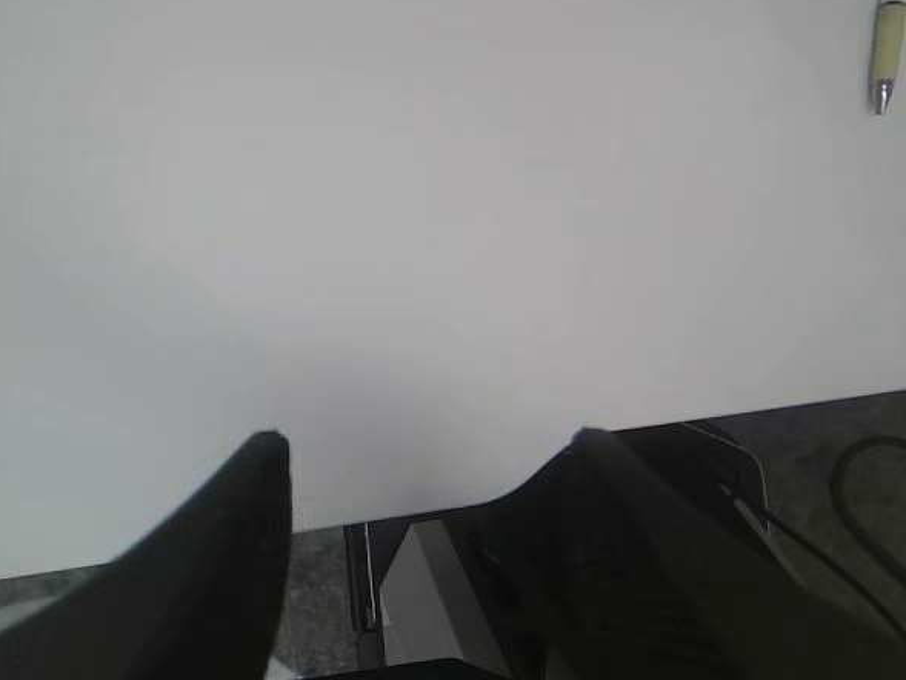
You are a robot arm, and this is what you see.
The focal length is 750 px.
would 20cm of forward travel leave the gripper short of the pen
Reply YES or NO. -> YES
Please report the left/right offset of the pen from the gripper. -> 22.4cm to the right
